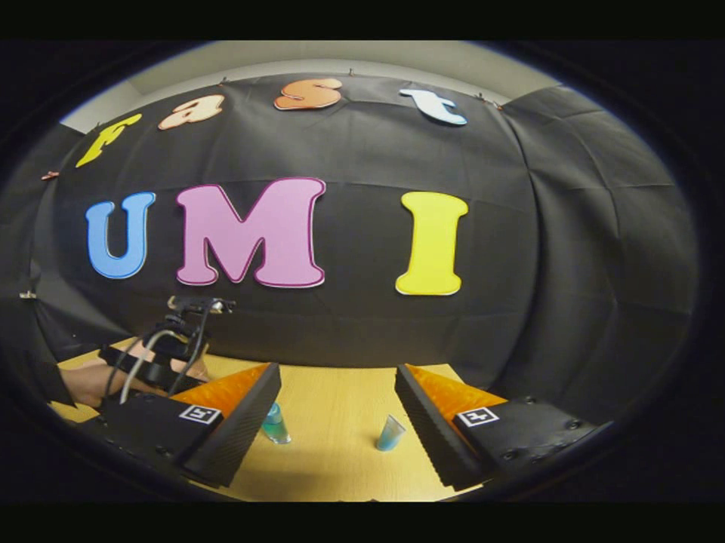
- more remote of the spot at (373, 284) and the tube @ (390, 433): The spot at (373, 284).
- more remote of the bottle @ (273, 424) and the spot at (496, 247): The spot at (496, 247).
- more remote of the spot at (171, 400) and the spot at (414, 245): The spot at (414, 245).
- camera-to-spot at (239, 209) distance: 16.6 inches.
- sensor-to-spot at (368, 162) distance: 17.5 inches.
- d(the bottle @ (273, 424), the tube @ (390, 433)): 6.9 inches.
